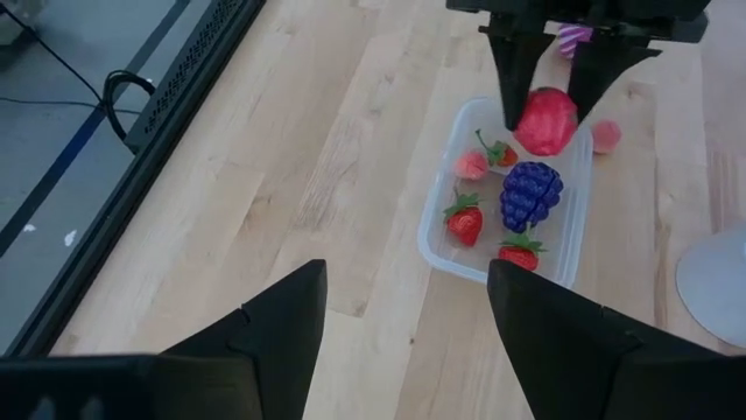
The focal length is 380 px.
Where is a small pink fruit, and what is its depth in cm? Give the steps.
Location: (472, 165)
Edge pixels: (472, 151), (472, 180)
Apparent size = 180 - 151 = 29 px
Actual size ≈ 2.8 cm
Distance = focal length * actual size / apparent size = 380 * 2.8 / 29 = 36.7 cm
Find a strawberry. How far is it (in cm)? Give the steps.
Location: (519, 251)
Edge pixels: (505, 241), (537, 254)
Apparent size = sqrt((537 - 505)^2 + (254 - 241)^2) = 35 px
Actual size ≈ 2.8 cm
Distance = focal length * actual size / apparent size = 380 * 2.8 / 35 = 30.4 cm
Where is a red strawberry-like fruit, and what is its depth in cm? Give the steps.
Location: (548, 126)
Edge pixels: (536, 154), (560, 92)
Apparent size = sqrt((560 - 536)^2 + (154 - 92)^2) = 66 px
Actual size ≈ 5.0 cm
Distance = focal length * actual size / apparent size = 380 * 5.0 / 66 = 28.8 cm
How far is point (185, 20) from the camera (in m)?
1.799
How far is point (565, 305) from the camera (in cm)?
7.5
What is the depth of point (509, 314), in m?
0.092
